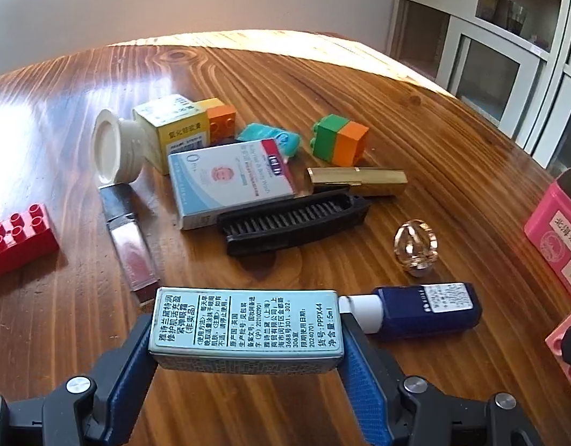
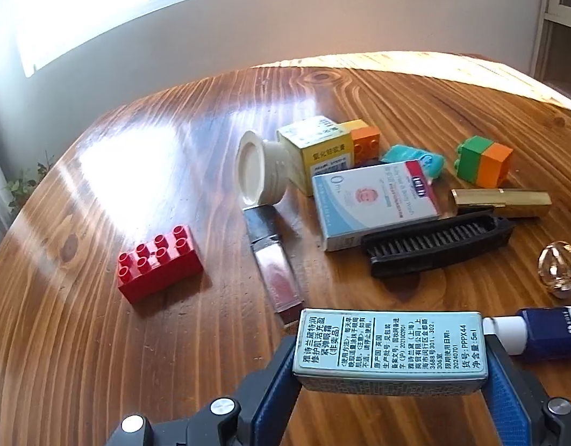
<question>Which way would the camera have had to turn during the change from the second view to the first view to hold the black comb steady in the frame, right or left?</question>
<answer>left</answer>
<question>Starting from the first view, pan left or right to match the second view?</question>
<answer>left</answer>
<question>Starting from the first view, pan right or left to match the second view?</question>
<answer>left</answer>
